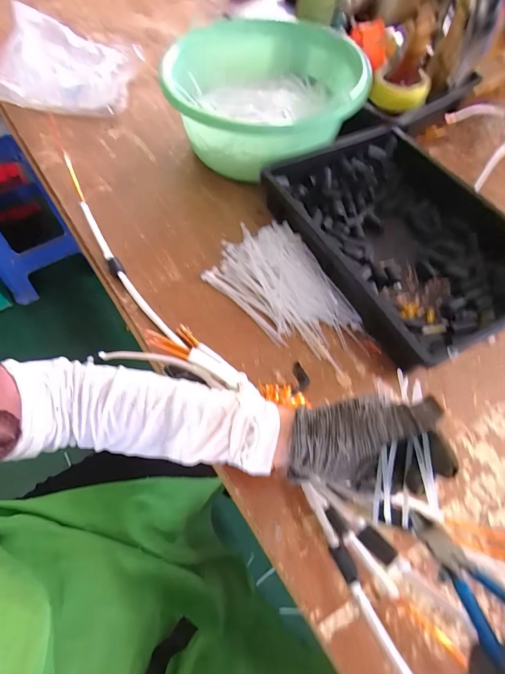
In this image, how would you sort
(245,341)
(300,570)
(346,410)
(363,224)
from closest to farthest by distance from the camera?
(346,410) < (300,570) < (245,341) < (363,224)

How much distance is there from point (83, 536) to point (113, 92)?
748 millimetres

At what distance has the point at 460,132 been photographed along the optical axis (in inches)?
27.98

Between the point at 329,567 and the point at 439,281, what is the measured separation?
392 mm

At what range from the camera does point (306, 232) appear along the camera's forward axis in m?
0.493

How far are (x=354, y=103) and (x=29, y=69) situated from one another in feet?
1.865

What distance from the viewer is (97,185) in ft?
1.885

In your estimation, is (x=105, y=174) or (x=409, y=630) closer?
(x=409, y=630)

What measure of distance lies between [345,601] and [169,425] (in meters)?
0.227

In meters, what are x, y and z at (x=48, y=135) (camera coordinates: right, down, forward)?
(-0.372, -0.359, 0.624)

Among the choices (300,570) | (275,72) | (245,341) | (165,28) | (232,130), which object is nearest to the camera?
(300,570)

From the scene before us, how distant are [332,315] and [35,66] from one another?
0.705 metres

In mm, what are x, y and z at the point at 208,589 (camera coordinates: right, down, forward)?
(-69, 386, 479)

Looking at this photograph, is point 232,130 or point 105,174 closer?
point 232,130

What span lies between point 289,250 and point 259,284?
67 mm

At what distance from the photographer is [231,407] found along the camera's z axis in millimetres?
290

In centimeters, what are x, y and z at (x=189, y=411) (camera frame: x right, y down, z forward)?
(-5.7, 6.6, 28.8)

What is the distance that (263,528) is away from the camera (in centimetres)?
32.6

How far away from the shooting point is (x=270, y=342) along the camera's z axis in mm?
437

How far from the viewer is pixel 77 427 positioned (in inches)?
11.14

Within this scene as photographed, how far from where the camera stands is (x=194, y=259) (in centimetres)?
50.3

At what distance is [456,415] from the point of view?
40.3cm

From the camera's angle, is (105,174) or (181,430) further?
(105,174)
